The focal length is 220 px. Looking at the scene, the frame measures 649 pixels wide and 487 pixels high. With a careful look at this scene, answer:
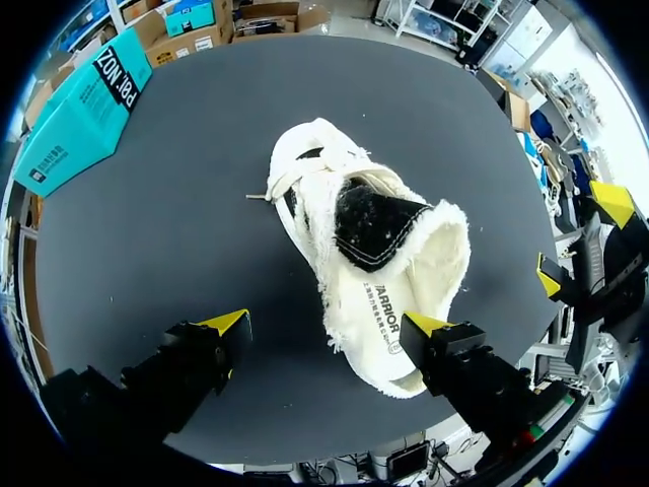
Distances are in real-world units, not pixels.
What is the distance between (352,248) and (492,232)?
0.860 feet

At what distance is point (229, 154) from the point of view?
0.681ft

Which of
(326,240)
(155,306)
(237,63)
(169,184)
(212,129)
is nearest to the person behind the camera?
(326,240)

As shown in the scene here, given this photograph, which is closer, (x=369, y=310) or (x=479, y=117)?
(x=369, y=310)

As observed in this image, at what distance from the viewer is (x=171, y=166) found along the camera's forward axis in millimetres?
195

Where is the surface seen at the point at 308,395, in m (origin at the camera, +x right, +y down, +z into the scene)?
(-0.017, 0.152, 0.166)

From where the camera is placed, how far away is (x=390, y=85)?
0.275 metres

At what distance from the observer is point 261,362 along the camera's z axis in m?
0.168

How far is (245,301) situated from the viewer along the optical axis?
0.179m

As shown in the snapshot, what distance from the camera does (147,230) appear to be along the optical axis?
0.576 feet

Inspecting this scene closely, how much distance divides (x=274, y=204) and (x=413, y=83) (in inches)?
13.07

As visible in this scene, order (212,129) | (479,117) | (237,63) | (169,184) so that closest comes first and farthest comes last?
(169,184) → (212,129) → (237,63) → (479,117)

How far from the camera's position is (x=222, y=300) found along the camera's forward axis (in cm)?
17.5

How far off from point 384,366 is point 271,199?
179 mm

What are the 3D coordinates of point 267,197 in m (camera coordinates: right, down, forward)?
(-0.055, -0.038, 0.193)

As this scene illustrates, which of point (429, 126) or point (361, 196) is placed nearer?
point (361, 196)

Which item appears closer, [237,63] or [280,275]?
[280,275]

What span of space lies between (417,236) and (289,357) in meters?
0.163

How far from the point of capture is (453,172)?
24.8 cm

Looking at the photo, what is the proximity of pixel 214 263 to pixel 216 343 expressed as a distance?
0.431 feet

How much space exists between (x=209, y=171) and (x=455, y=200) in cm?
29.7

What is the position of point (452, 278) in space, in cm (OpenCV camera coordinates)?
(7.9, 2.5, 11.6)

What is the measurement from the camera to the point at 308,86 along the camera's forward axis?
0.248m
